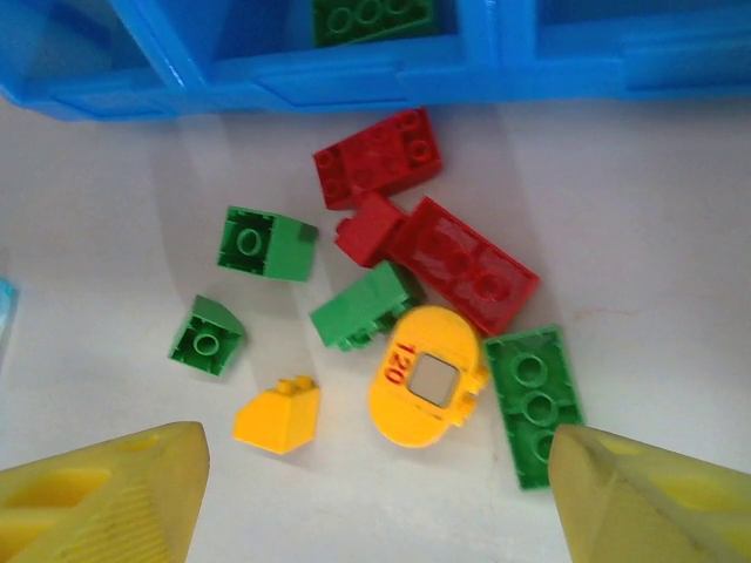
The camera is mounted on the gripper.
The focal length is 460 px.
> If the image is turned a quarter turn counterclockwise, does the yellow brick at column 275, row 422 end up lower or higher than the green brick at column 530, row 370?
Lower.
> Between saying the green brick at column 530, row 370 is on the photo's right and saying it is on the photo's left, which is the mistake, the first or the second?
The second.
